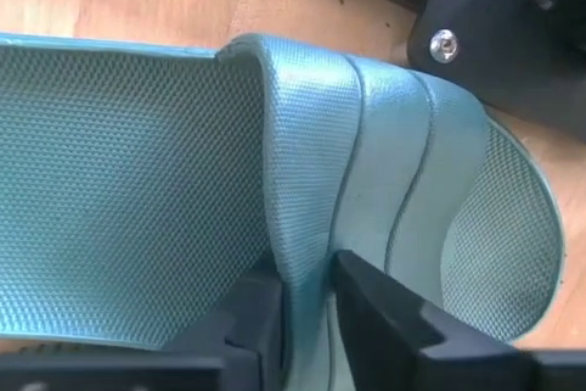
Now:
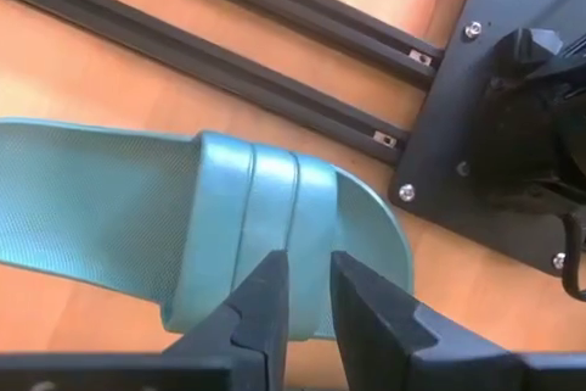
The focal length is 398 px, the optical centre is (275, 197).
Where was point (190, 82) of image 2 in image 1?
out of view
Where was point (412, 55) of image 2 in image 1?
out of view
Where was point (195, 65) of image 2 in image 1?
out of view
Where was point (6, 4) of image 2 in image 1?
out of view
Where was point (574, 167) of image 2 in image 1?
moved
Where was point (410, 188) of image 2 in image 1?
[448, 37]
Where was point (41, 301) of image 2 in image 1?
out of view
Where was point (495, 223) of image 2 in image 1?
[583, 95]
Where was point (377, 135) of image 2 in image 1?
out of view
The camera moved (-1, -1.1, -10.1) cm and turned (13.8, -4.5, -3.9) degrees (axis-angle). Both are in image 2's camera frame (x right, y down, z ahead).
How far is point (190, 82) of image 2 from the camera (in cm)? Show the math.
In image 1: out of view, so can't triangulate
Depth ≈ 24.8 cm
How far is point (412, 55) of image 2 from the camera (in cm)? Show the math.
In image 1: out of view, so can't triangulate
Depth ≈ 23.9 cm
